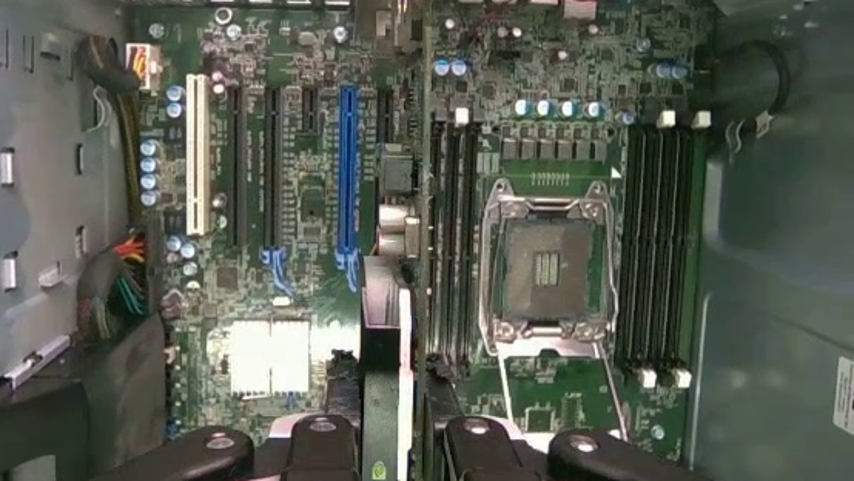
**Should a planner that only sees the left half of the picture be able to grasp the motherboard at <287, 159>?**
yes

**If you covered the half of the photo that doesn't show the part of the motherboard at <287, 159>, which half would stay visible, left or right?**
left

